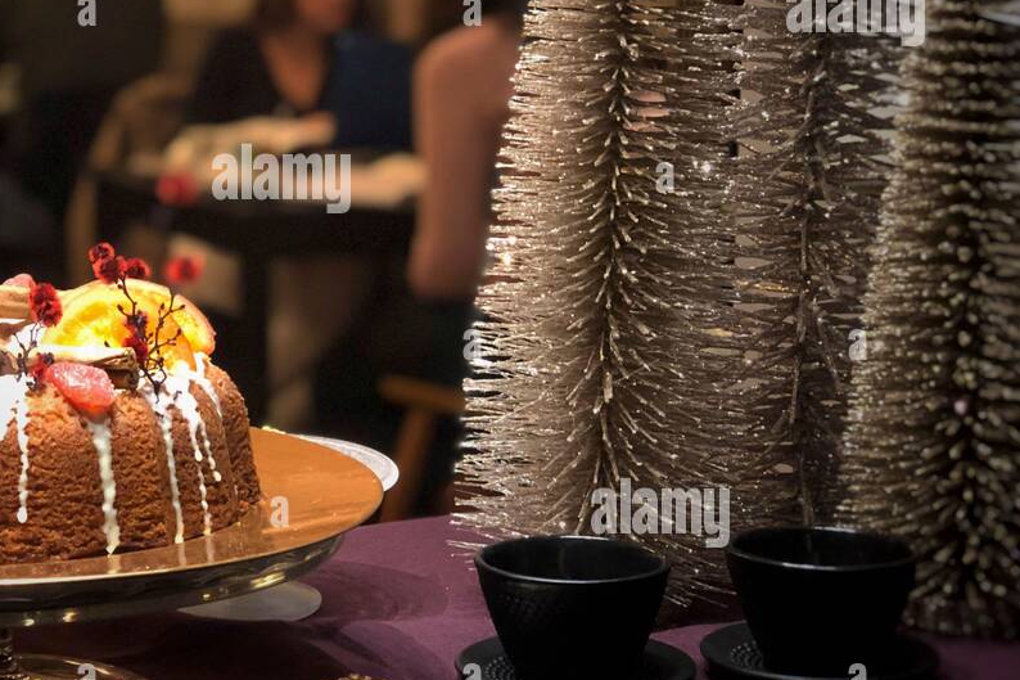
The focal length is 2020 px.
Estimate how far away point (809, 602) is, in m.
0.99
